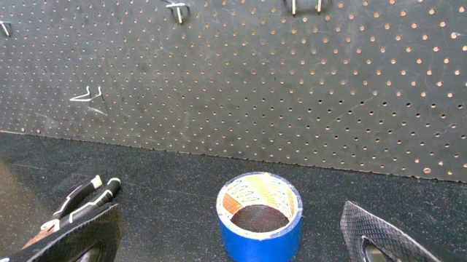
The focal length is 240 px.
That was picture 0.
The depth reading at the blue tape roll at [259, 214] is thirty centimetres.
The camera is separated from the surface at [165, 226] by twenty-nine centimetres.
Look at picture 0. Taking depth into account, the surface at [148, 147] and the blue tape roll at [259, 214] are twenty-six centimetres apart.
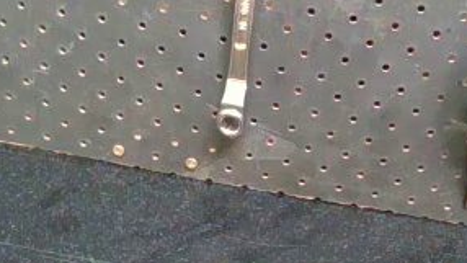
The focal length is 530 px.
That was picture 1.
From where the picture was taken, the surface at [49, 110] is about thirty-eight centimetres away.
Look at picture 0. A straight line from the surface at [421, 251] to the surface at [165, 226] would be twenty-eight centimetres long.
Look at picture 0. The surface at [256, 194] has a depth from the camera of thirty centimetres.
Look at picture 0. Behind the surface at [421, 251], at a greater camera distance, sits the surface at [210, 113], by thirty-two centimetres.
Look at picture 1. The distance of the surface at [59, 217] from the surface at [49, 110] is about eight centimetres.
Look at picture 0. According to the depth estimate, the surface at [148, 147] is forty-five centimetres from the camera.
